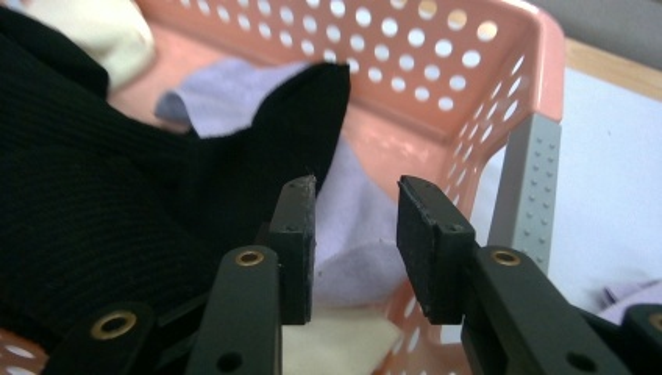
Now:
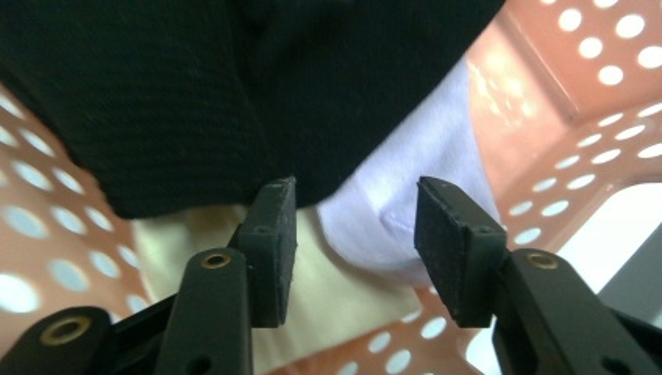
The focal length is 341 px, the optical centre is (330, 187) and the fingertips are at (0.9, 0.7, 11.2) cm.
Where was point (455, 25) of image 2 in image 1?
[322, 122]
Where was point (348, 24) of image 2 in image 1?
[245, 153]
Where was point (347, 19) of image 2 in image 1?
[244, 148]
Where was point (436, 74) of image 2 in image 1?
[325, 159]
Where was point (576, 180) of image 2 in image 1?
[459, 178]
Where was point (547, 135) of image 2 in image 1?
[434, 159]
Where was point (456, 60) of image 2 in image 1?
[335, 144]
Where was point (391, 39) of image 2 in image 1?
[280, 150]
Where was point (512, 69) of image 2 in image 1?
[385, 130]
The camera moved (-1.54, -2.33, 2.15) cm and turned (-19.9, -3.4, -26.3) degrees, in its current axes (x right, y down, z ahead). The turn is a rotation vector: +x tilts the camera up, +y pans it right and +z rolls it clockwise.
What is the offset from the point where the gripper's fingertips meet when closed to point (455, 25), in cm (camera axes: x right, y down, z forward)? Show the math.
Match in image 1: (322, 122)
Lens distortion: small
With the camera's turn undone = (322, 122) rotated by (19.9, 3.4, 26.3) degrees = (405, -2)
Shift in x = 405 − 455 = -50 px
Pixels from centre = 405 − 330 = 75 px
Depth = (focal length × move right − pixels from centre × move ahead) / shift = (341 × (-1.54) − 75 × 2.15) / (-50) = (-525.14 − 161.25) / (-50) = -686.39 / (-50) = 13.7 cm
Right of the camera = (x − centre x) × depth / focal length = (455 − 330) × 13.7 / 341 = 5.0 cm
Down from the camera = (y − centre y) × depth / focal length = (25 − 187) × 13.7 / 341 = -6.5 cm
From the fingertips = (right, down, depth) − fingertips = (5.0, -6.5, 13.7) − (0.9, 0.7, 11.2) = (4.1, -7.2, 2.5) cm
Between the fingers? no
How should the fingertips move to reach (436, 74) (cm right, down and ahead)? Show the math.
Match in image 1: (325, 159)
Lens distortion: small
With the camera's turn undone = (325, 159) rotated by (19.9, 3.4, 26.3) degrees = (388, 41)
Shift in x = 388 − 436 = -48 px
Pixels from centre = 388 − 330 = 58 px
Depth = (focal length × move right − pixels from centre × move ahead) / shift = (341 × (-1.54) − 58 × 2.15) / (-48) = (-525.14 − 124.7) / (-48) = -649.84 / (-48) = 13.5 cm
Right of the camera = (x − centre x) × depth / focal length = (436 − 330) × 13.5 / 341 = 4.2 cm
Down from the camera = (y − centre y) × depth / focal length = (74 − 187) × 13.5 / 341 = -4.5 cm
From the fingertips = (right, down, depth) − fingertips = (4.2, -4.5, 13.5) − (0.9, 0.7, 11.2) = (3.3, -5.2, 2.3) cm
Between the fingers? no
